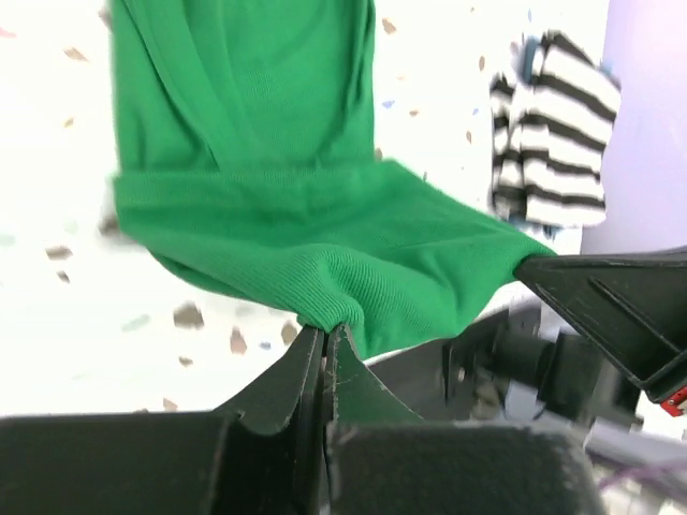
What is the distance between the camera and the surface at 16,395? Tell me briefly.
0.206 m or so.
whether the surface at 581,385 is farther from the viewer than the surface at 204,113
Yep
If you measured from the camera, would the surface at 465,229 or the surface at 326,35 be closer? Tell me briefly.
the surface at 465,229
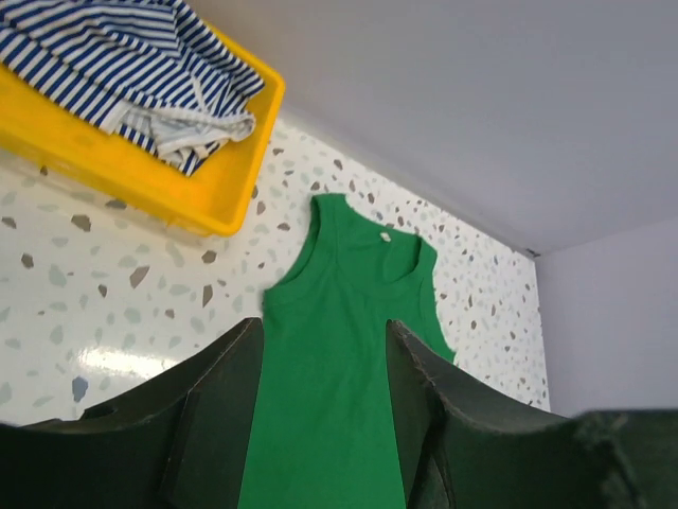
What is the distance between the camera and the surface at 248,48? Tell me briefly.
0.530 m or so.
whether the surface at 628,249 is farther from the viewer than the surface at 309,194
Yep
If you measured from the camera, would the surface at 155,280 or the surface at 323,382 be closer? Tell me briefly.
the surface at 155,280
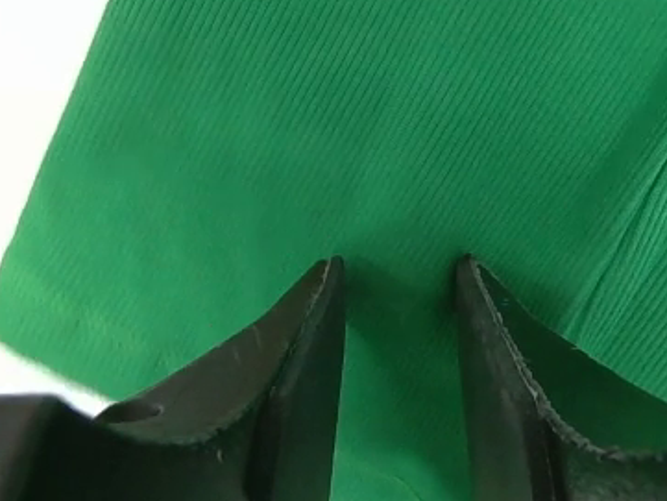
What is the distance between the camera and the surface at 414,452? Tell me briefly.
0.159 m or so.
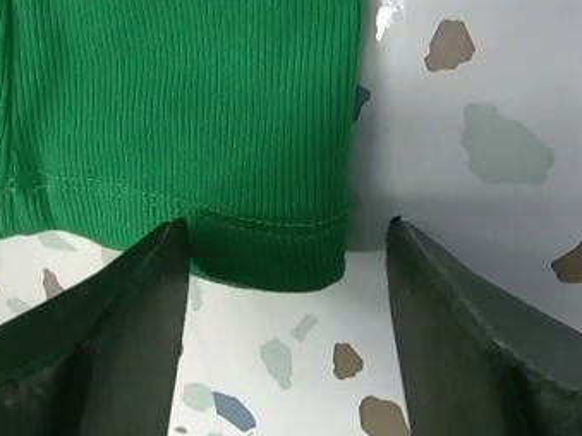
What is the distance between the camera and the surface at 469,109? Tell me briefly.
0.131 m or so.
